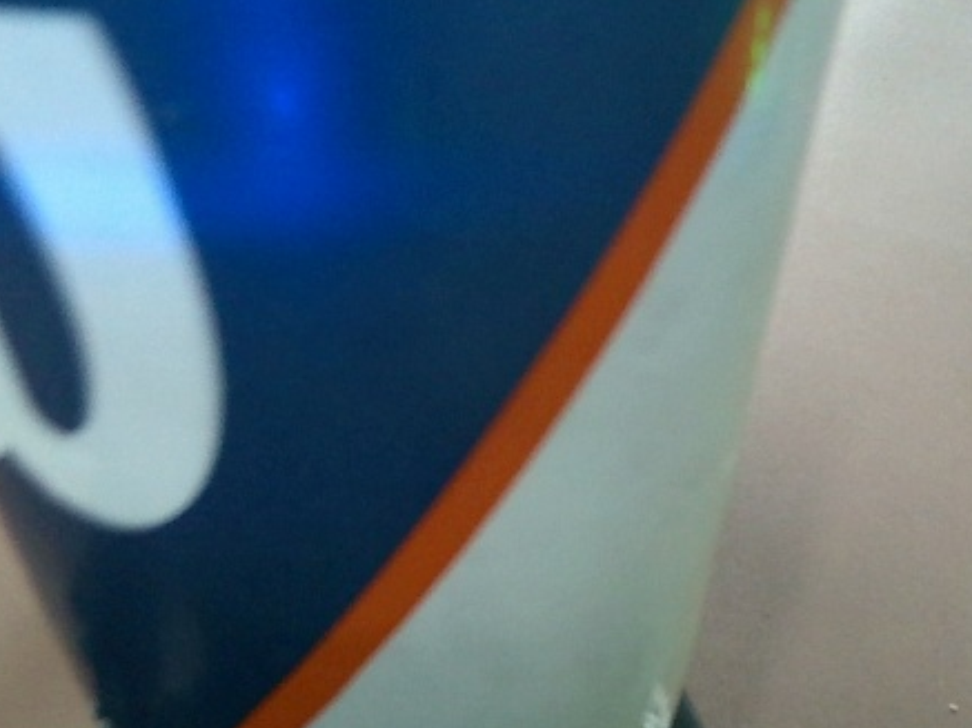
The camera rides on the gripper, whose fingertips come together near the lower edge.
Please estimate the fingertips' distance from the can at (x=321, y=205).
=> Close to 130 mm.
